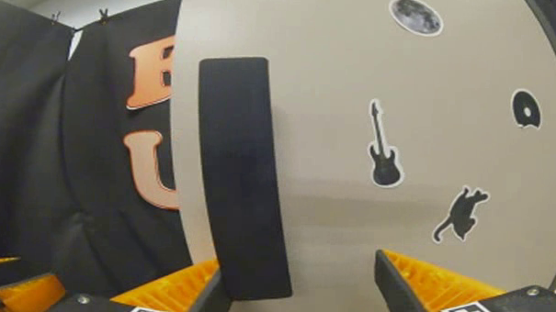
[request] What's the range from the camera to pixel (105, 235)? (Unit: centimeters) A rough figure will do.
[reply] 92
[request] what is distance of pixel (115, 71) to the camera
(Unit: centimeters) A rough figure will do.
[reply] 89
[request] How far is pixel (123, 160) from where the picture was taken? (Unit: centimeters) A rough figure will do.
[reply] 94
[request] What's the z-distance of pixel (144, 250) from the camera? (Unit: centimeters) A rough figure will do.
[reply] 99
[request] Report the depth value at pixel (130, 15). (Unit: centimeters) A rough figure will do.
[reply] 87
[request] How far away does pixel (135, 16) sit from the point where this was shot? (Unit: centimeters) A rough figure will do.
[reply] 88
[request] What's the distance between pixel (168, 245) and pixel (123, 160)? (Unit: centimeters) A rough figure will do.
[reply] 42
